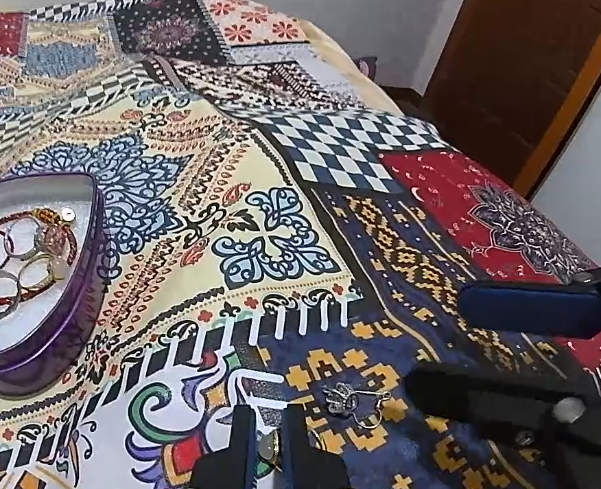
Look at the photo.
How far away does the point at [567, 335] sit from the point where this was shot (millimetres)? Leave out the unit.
116

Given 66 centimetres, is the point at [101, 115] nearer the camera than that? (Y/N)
Y.

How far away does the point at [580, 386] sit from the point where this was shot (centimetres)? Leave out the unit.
7.9

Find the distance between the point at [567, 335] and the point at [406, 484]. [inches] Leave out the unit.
2.8

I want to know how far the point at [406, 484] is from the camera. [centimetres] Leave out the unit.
11.0

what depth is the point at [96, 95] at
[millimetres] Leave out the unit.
305

